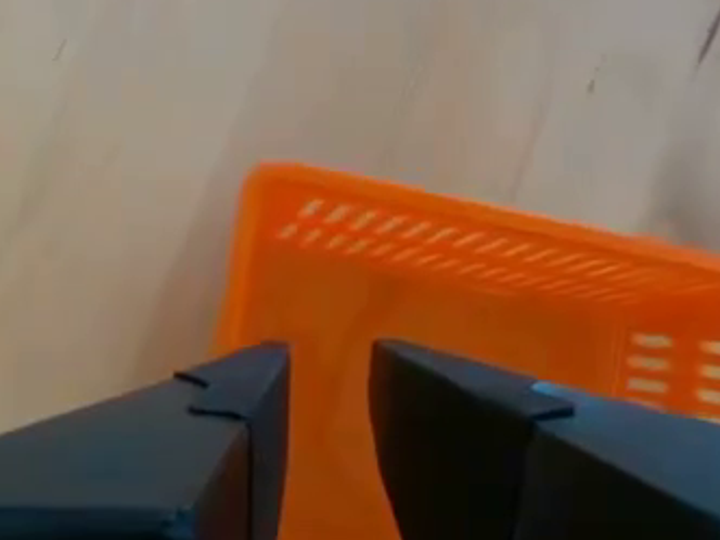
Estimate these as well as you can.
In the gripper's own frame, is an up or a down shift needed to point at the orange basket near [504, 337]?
down
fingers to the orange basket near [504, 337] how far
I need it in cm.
13.1
